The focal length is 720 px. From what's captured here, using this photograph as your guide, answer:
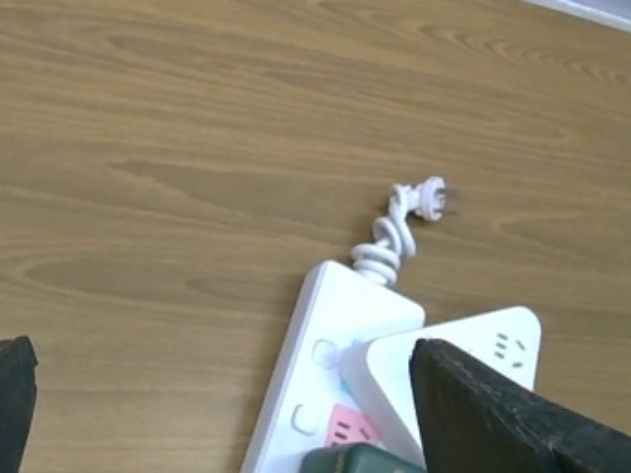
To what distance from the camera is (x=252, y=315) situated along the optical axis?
1.465ft

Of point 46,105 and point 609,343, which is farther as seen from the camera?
point 609,343

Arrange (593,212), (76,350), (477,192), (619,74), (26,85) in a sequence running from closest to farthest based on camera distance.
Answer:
(76,350)
(26,85)
(477,192)
(593,212)
(619,74)

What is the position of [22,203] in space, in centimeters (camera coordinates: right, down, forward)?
(-17.1, -1.9, 40.8)

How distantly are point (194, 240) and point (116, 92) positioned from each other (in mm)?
110

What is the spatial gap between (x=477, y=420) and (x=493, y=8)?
60.8 cm

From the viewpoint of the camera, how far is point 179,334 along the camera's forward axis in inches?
16.57

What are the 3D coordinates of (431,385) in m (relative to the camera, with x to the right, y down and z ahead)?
(0.022, 0.029, 0.140)

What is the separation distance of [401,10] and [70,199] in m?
0.329

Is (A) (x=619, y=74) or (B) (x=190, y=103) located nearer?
(B) (x=190, y=103)

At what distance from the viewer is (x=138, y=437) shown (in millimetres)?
388

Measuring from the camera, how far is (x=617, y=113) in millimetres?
681

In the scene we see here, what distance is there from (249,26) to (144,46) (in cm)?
8.5

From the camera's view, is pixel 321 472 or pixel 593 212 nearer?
pixel 321 472

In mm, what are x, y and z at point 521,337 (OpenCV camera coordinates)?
(127, 63, 457)

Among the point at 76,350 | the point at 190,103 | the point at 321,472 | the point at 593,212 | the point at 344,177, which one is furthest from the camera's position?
the point at 593,212

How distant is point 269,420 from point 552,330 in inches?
10.10

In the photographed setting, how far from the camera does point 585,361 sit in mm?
553

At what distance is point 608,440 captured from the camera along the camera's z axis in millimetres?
93

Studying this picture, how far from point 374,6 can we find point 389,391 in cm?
33.2

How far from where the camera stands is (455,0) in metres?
0.641

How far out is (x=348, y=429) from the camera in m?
0.414

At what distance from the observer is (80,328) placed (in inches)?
15.59
